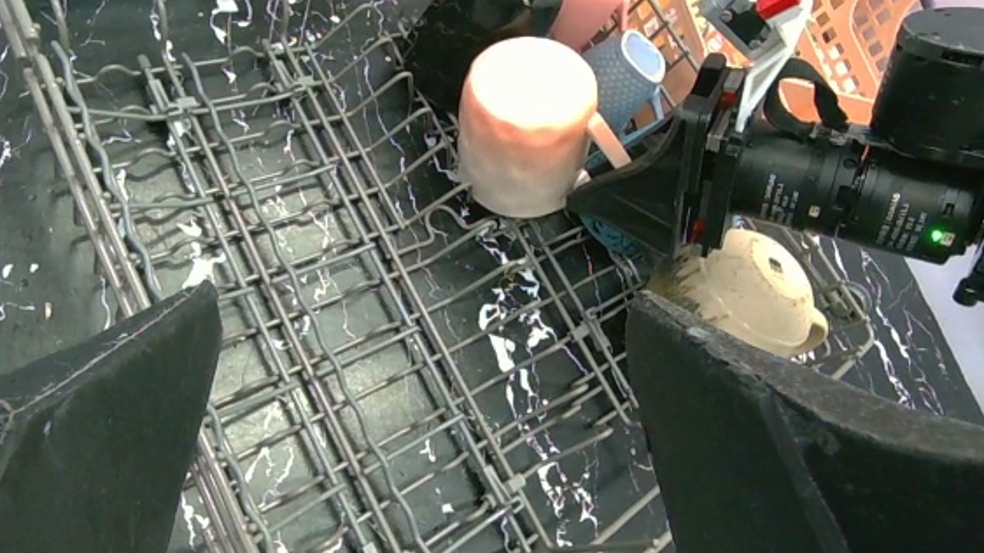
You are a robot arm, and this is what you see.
<question>If we only count the gripper's forward direction, how far is the dish rack at (424, 448) from the fingertips? Answer in centimetres.</question>
<answer>7.2 centimetres</answer>
<question>What is the remaining forward travel for the fingers to reach the tan cup at (529, 118)? Answer in centimetres.</question>
<answer>22.7 centimetres</answer>
<question>Align with the tan cup at (529, 118): left or right?</question>
<answer>right</answer>
